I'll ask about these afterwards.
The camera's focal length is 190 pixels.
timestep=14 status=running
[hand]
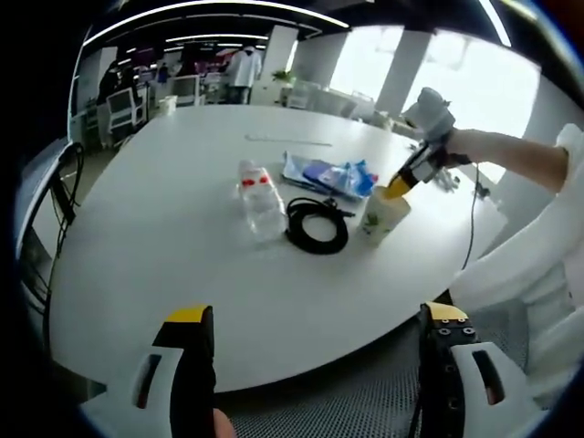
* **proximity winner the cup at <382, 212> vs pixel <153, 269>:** pixel <153, 269>
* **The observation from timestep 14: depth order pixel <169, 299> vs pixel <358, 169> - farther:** pixel <358, 169>
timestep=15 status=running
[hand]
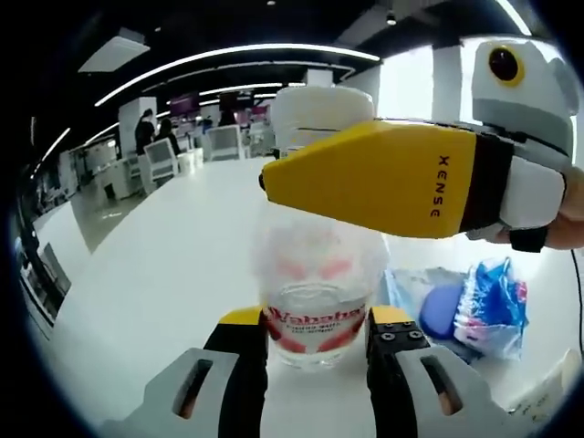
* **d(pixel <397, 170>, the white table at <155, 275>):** 291 mm
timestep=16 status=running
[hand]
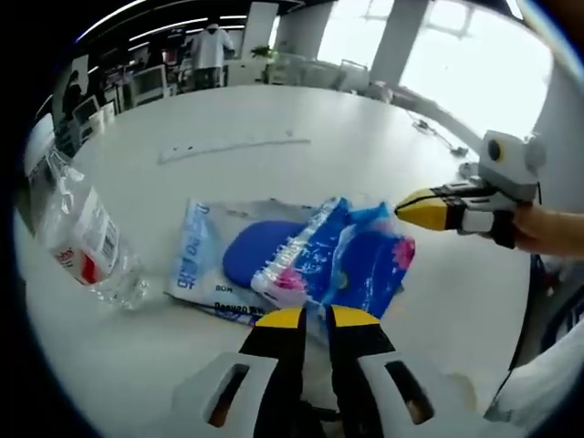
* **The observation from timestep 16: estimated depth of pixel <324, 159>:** 326 mm
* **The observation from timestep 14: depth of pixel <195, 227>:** 251 mm
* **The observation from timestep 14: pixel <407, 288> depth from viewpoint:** 269 mm
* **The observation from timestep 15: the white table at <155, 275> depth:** 196 mm
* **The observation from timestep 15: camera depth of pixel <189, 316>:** 156 mm
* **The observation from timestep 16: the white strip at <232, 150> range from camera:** 295 mm
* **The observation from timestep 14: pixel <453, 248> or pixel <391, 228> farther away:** pixel <453, 248>
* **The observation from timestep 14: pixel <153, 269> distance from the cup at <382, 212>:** 339 mm
